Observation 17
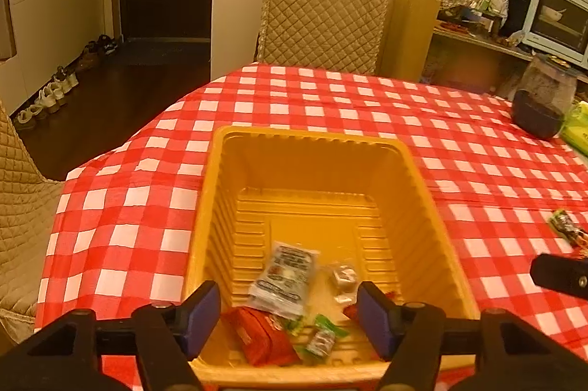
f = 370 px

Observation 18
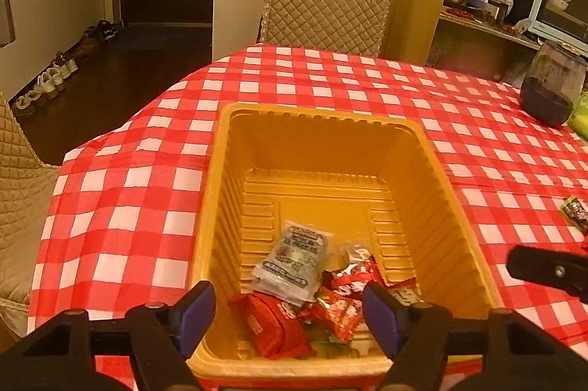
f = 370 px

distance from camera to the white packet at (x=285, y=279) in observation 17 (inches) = 11
